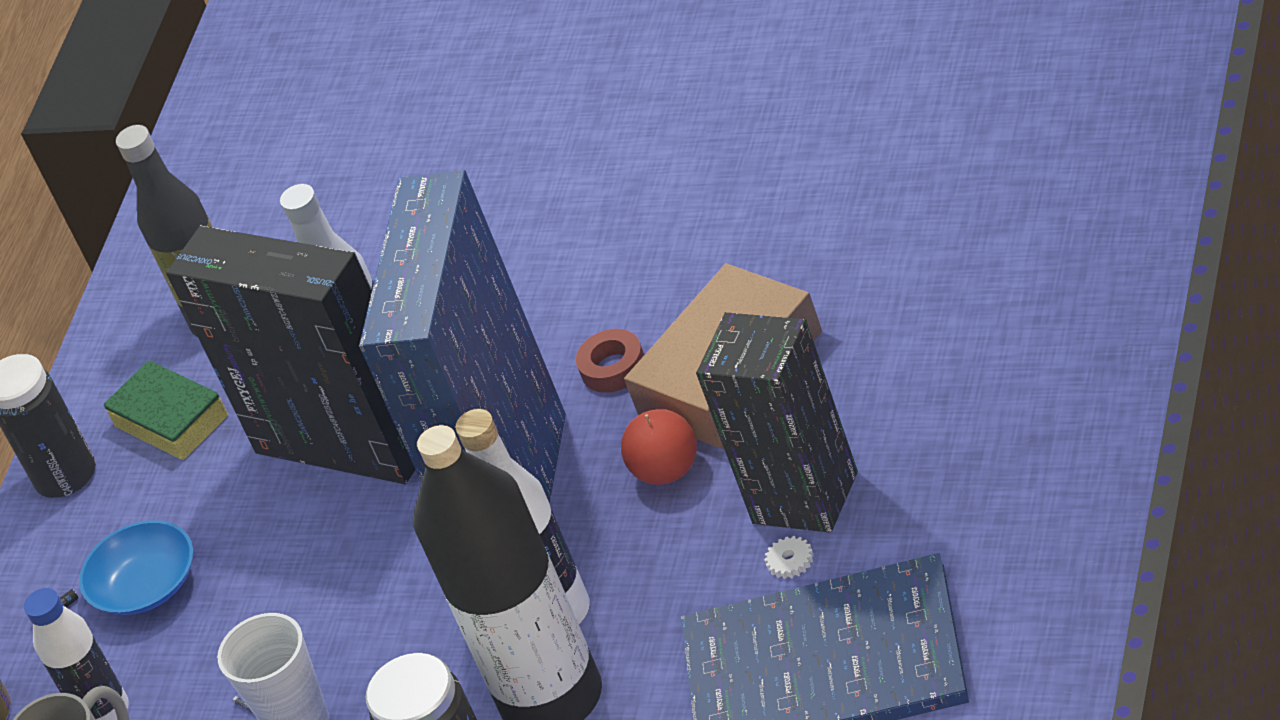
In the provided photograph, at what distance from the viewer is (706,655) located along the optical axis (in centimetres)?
318.7

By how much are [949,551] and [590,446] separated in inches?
14.28

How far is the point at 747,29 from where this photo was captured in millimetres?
3742

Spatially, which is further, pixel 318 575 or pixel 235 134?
pixel 235 134

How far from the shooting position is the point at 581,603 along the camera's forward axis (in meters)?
3.265

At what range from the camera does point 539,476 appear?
132.06 inches

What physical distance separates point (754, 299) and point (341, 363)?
1.190 feet

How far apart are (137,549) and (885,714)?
0.736 m

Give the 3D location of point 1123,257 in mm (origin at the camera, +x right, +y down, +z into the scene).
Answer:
(416, -88, 3395)

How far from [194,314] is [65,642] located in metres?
0.314

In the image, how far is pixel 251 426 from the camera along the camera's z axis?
3.485m

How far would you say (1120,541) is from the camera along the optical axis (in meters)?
3.173

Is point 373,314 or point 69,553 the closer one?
point 373,314

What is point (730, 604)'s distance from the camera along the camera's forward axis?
3.219 m

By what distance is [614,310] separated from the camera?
3.521m

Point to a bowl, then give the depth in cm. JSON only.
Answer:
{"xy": [136, 567], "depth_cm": 345.2}

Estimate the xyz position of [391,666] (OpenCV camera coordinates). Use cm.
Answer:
(-19.7, 24.3, 312.9)

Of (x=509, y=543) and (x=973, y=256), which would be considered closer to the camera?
(x=509, y=543)
